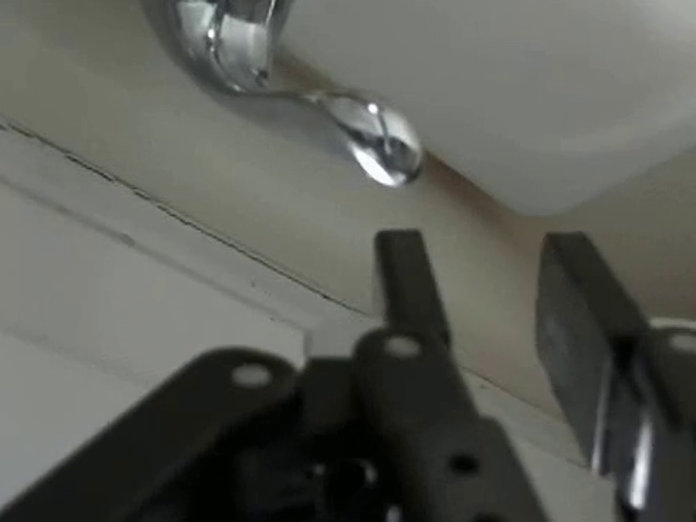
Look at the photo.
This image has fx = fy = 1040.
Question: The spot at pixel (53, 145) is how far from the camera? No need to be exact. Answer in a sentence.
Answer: I'd say 354 millimeters.

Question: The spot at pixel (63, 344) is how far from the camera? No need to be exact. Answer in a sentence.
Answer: I'd say 331 millimeters.

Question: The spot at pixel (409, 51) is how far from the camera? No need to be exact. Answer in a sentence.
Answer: I'd say 445 millimeters.

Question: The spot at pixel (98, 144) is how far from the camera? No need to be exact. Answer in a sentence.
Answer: I'd say 366 millimeters.

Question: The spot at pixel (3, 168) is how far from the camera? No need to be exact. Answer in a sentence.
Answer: I'd say 334 millimeters.

